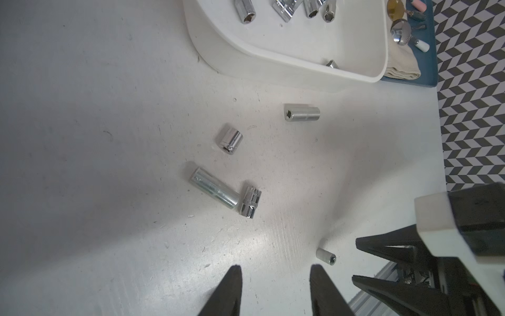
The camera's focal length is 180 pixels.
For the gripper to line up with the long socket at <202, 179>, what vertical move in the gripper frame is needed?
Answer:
0.003 meters up
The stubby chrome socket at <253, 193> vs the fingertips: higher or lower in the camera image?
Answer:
Higher
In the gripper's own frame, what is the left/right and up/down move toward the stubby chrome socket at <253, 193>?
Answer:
0.011 meters to the left / 0.024 meters down
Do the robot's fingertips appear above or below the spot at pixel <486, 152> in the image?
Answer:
Below
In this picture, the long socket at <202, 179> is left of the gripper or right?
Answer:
Left
